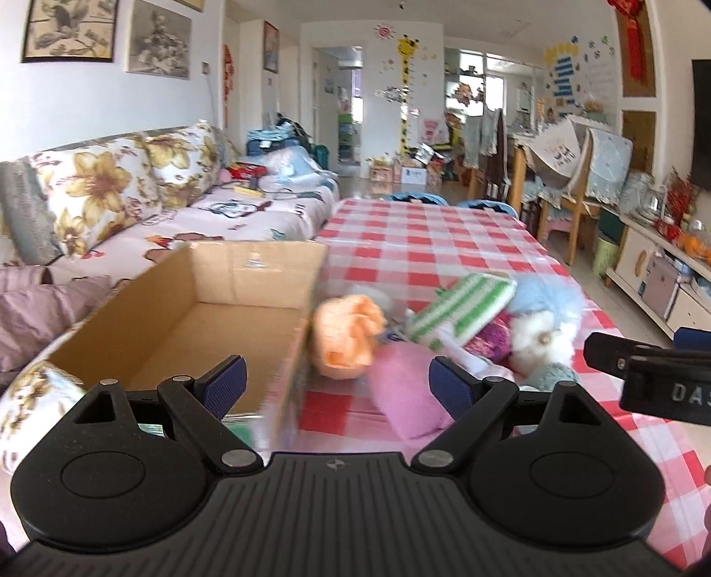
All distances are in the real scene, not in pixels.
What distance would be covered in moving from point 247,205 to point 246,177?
0.48 metres

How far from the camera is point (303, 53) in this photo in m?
3.15

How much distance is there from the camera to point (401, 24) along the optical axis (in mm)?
3116

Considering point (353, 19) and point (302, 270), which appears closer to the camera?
point (302, 270)

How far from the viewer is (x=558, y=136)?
1462 mm

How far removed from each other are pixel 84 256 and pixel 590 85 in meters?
3.36

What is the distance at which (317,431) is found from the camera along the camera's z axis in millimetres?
253

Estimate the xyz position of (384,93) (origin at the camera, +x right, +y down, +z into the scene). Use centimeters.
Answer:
(36.3, -230.6, 355.2)

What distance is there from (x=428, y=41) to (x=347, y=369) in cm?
428.1

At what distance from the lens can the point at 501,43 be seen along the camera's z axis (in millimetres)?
3419

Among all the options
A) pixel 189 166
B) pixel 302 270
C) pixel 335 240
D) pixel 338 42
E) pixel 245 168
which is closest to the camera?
pixel 302 270

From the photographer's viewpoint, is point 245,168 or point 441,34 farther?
point 441,34

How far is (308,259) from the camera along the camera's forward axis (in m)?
0.37

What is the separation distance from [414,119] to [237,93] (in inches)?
85.42

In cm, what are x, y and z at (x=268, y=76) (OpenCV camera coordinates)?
(-71.8, -179.9, 241.1)

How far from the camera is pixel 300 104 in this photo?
10.940 ft

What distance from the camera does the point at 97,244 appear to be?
79.2 cm
